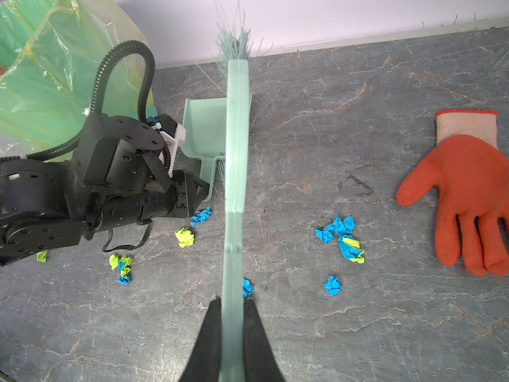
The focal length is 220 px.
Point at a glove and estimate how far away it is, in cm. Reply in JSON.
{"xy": [475, 189], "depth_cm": 28.1}
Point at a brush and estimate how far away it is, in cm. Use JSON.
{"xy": [237, 152], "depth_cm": 9.4}
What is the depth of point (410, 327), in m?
0.270
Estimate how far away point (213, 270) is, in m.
0.366
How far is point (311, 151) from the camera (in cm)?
39.1
